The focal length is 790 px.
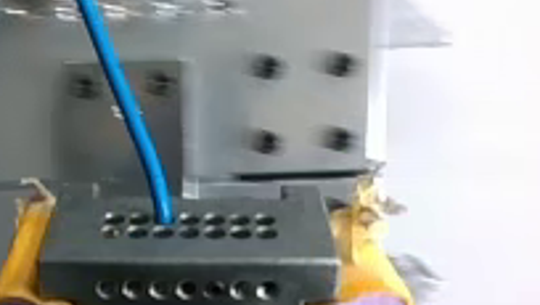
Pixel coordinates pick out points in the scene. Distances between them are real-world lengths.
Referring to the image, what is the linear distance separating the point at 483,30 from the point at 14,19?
19.6 centimetres

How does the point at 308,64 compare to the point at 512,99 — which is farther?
the point at 512,99

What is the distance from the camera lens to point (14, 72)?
31.6 centimetres

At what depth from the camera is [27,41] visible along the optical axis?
315mm

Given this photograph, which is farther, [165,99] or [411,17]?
[411,17]

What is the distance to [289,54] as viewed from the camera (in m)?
0.324

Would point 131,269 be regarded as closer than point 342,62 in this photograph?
Yes

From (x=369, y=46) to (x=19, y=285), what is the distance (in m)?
0.235

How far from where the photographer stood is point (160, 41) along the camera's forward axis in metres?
0.319

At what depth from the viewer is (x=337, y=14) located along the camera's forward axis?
324mm

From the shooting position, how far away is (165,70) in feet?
1.036

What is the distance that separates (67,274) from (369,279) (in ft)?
0.147

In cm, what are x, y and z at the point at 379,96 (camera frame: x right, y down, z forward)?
(4.4, -2.3, 33.2)

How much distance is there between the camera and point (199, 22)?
1.049ft

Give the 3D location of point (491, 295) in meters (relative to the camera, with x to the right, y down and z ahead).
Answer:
(0.103, 0.067, 0.382)

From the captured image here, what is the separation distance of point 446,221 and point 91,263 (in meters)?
0.282

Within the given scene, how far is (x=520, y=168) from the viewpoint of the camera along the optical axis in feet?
1.207

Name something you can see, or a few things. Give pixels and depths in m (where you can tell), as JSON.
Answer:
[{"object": "grey connector", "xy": [183, 263], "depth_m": 0.111}, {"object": "blue cable", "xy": [104, 57]}]
